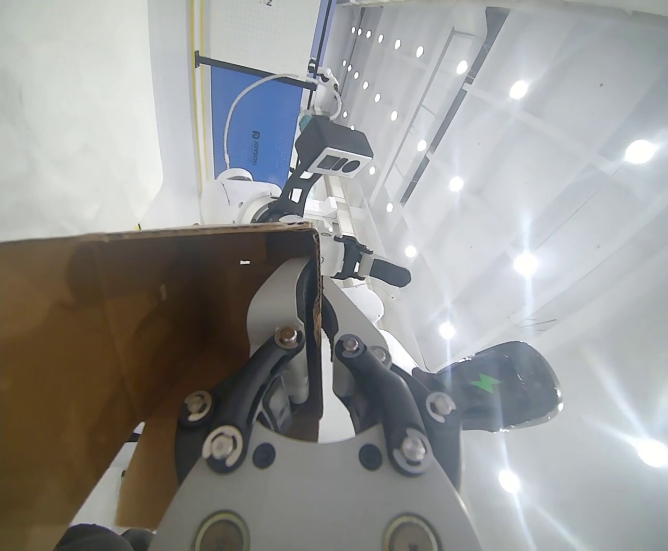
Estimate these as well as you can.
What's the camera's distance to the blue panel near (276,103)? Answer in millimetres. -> 2589 mm.
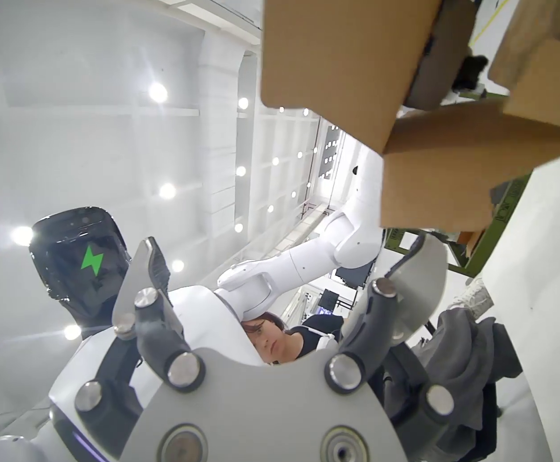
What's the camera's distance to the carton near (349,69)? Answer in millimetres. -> 73 mm.
